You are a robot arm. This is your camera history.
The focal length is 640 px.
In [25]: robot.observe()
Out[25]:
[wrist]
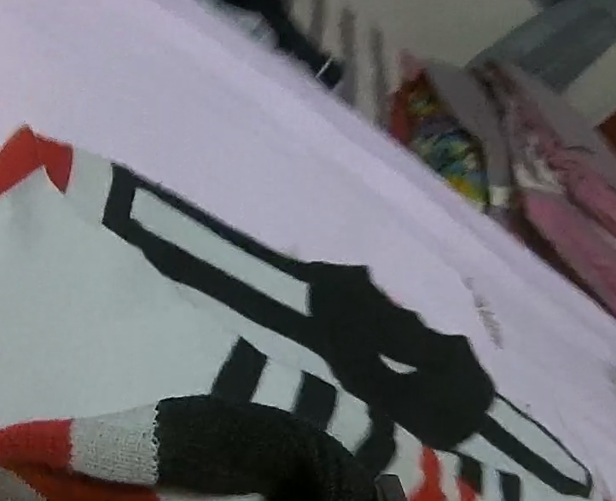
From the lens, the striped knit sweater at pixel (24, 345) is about 21.1 cm away.
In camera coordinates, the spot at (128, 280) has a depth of 26.3 cm.
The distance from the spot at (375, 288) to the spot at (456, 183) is 81.5 cm.
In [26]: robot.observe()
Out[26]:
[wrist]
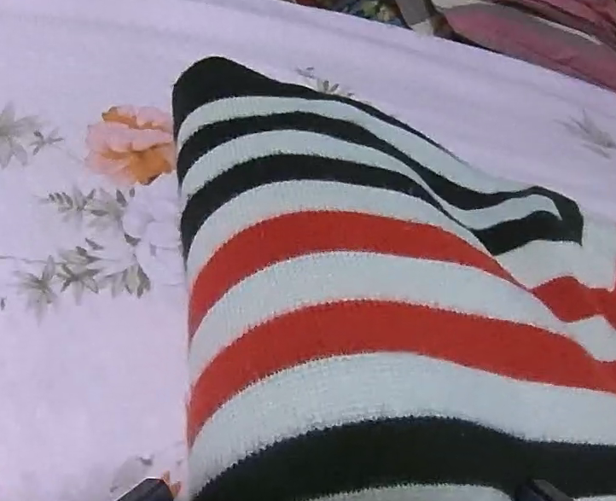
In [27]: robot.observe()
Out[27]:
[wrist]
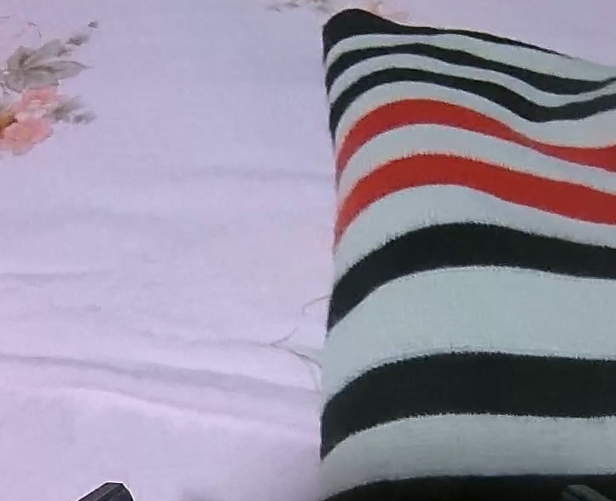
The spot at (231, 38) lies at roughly 36.0 cm from the camera.
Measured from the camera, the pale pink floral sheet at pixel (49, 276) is 24.9 cm away.
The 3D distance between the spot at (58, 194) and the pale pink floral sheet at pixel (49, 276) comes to 5.0 cm.
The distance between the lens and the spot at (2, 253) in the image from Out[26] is 19.9 cm.
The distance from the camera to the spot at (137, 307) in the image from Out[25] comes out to 25.9 cm.
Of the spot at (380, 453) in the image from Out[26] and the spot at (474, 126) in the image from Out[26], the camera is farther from the spot at (474, 126) in the image from Out[26].
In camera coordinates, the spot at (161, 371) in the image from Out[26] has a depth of 18.7 cm.
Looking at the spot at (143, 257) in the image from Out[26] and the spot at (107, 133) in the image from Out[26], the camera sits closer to the spot at (143, 257) in the image from Out[26].
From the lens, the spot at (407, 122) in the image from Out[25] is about 139.4 cm away.
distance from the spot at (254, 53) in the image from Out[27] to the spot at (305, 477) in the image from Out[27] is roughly 24.4 cm
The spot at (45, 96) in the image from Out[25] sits 30.6 cm from the camera.
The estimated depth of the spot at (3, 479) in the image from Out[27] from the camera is 19.1 cm.
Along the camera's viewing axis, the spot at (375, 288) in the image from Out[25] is 38.4 cm out.
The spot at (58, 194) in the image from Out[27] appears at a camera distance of 28.1 cm.
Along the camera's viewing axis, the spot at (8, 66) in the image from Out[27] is 35.5 cm out.
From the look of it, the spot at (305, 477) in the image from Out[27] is 19.0 cm from the camera.
